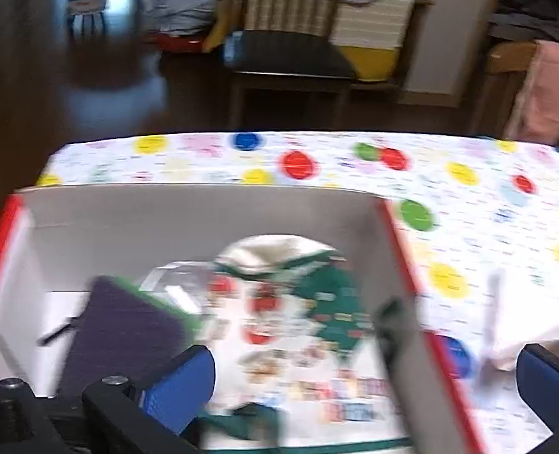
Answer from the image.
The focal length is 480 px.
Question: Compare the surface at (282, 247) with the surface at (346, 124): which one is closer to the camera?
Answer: the surface at (282, 247)

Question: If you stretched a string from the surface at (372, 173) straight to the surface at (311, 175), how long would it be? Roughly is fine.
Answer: roughly 8 cm

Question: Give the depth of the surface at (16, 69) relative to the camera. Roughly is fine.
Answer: roughly 218 cm

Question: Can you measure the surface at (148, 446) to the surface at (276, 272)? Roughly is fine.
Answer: roughly 24 cm

